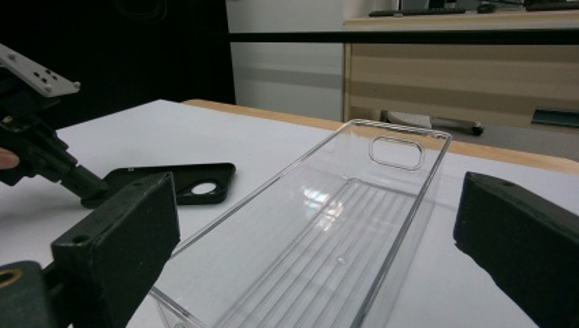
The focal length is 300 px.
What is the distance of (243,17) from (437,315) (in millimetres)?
1803

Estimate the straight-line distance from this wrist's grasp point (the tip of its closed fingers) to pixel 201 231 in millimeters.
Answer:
86

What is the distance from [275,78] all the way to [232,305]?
1672 mm

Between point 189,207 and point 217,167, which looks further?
point 217,167

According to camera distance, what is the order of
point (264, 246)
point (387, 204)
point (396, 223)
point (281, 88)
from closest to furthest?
point (264, 246)
point (396, 223)
point (387, 204)
point (281, 88)

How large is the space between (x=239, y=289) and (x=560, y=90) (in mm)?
1417

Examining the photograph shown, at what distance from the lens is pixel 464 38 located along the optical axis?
3.013 ft

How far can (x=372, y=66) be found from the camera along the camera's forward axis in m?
1.45

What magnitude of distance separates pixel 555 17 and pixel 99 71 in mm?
1771

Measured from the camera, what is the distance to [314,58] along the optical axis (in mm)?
1568

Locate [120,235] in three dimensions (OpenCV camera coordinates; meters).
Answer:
(-0.036, 0.016, 0.064)

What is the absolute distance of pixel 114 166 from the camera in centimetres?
41.4

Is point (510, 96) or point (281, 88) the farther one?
point (281, 88)

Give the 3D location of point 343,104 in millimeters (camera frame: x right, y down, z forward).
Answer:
(295, -317, 1595)

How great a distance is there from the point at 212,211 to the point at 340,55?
136.2 cm

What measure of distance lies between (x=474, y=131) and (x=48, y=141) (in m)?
2.17

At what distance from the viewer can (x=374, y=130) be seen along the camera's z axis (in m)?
0.31

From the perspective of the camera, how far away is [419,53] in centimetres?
130.3

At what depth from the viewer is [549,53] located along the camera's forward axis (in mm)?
1070

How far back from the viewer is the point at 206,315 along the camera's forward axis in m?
0.18

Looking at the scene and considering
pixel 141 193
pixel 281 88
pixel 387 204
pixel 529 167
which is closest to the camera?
pixel 141 193

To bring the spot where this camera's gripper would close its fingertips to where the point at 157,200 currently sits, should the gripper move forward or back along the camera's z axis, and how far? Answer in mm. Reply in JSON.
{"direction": "back", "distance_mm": 33}

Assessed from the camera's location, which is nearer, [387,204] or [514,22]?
[387,204]

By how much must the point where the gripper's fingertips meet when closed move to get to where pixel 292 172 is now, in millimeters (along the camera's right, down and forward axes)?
(-5, 1, 120)

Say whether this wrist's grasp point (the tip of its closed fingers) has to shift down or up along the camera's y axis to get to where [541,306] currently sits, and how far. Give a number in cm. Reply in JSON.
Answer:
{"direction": "down", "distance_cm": 2.7}

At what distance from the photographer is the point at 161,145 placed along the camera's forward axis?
18.64 inches

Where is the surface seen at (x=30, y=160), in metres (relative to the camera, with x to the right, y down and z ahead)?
(-0.248, -0.003, 0.283)
